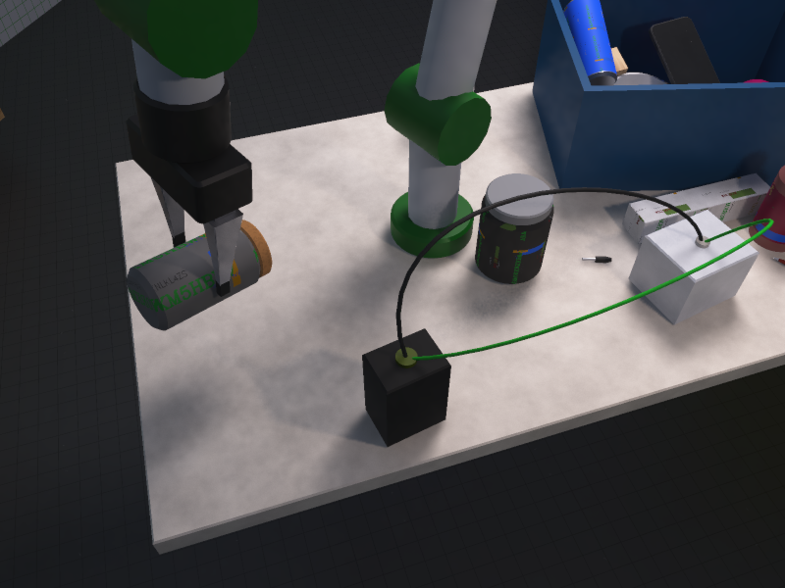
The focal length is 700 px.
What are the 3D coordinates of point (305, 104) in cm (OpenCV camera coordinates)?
(-30.5, -66.7, 244.3)

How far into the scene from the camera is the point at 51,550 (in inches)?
56.12

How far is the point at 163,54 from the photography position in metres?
0.474

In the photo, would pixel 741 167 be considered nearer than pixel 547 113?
Yes

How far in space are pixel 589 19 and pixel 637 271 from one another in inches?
14.76

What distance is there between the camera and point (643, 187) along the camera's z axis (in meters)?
1.012

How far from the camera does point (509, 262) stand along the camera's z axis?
862 millimetres

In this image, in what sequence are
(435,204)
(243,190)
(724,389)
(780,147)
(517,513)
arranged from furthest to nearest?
(724,389)
(517,513)
(780,147)
(435,204)
(243,190)

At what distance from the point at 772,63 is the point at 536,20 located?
1861 mm

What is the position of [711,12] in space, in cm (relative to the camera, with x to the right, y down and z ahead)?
(49.3, -43.5, 107.3)

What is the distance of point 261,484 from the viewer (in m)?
0.722

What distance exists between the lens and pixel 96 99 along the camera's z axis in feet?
8.097

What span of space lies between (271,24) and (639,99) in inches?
88.03

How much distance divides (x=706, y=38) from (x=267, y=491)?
958 mm

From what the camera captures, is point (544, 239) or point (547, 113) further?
point (547, 113)

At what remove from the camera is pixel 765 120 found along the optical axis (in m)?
0.928

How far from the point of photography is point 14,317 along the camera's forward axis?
1.825 m
